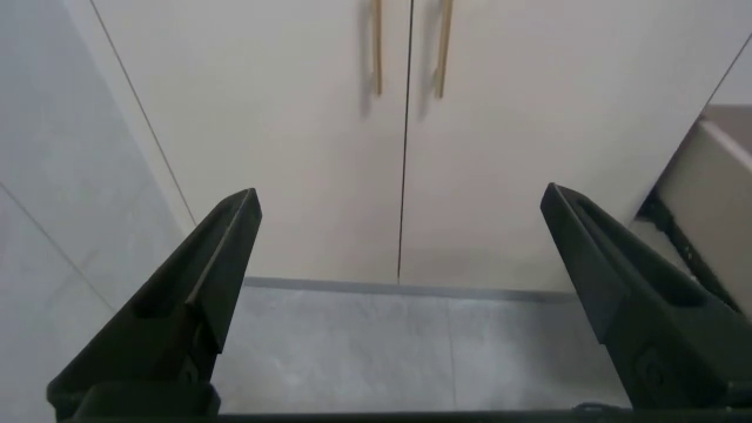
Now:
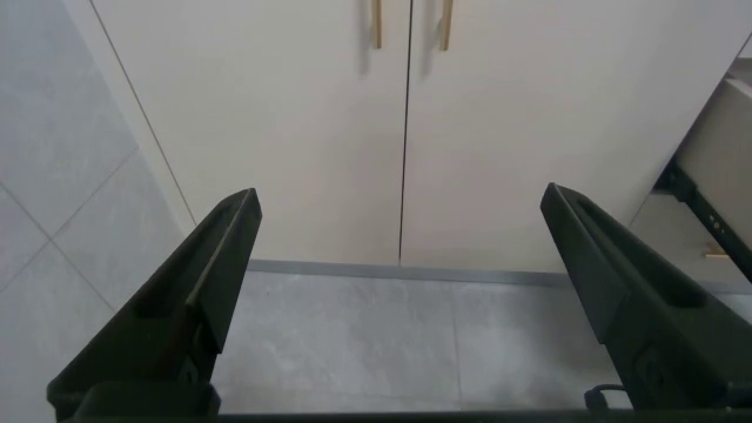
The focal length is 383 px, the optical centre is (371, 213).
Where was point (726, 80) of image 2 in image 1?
[700, 121]
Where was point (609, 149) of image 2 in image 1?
[593, 182]
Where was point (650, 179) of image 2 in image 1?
[633, 207]
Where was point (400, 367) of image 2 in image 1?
[398, 380]
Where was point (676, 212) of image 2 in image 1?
[658, 237]
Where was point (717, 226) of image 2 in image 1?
[690, 256]
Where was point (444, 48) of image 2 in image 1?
[439, 95]
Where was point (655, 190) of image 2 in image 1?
[638, 217]
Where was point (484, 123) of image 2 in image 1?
[477, 159]
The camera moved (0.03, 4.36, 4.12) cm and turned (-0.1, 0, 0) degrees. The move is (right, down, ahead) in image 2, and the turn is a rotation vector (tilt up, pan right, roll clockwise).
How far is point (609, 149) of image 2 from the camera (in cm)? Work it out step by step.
Match in image 1: (593, 182)
Lens distortion: small
Without the rotation = (593, 182) rotated by (0.1, 0, 0) degrees = (593, 181)
Parallax in y = 181 - 149 = 32 px
Pixels from centre = 181 - 213 = -32 px
Depth = (focal length × move down - pixels from centre × move ahead) / parallax = (383 × 4.36 - (-32) × 4.12) / 32 = (1669.88 - (-131.84)) / 32 = 1801.72 / 32 = 56.3 cm
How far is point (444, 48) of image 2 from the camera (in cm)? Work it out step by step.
Match in image 1: (439, 95)
Lens distortion: small
Without the rotation = (439, 95) rotated by (0.1, 0, 0) degrees = (439, 94)
Parallax in y = 94 - 48 = 46 px
Pixels from centre = 94 - 213 = -119 px
Depth = (focal length × move down - pixels from centre × move ahead) / parallax = (383 × 4.36 - (-119) × 4.12) / 46 = (1669.88 - (-490.28)) / 46 = 2160.16 / 46 = 47.0 cm
